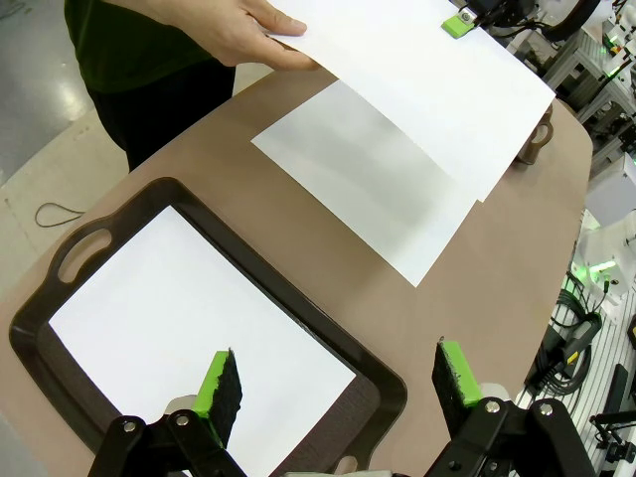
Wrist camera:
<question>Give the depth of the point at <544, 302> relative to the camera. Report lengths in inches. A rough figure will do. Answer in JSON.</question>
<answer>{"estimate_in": 19}</answer>
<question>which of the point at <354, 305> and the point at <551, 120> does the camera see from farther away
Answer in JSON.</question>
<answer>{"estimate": "point at <551, 120>"}</answer>
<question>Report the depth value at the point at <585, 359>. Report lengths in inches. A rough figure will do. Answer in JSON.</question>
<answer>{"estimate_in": 25}</answer>
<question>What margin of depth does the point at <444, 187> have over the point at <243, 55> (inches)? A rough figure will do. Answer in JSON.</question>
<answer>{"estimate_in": 9}</answer>
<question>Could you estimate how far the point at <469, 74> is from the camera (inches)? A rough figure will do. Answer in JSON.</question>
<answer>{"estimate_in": 13}</answer>
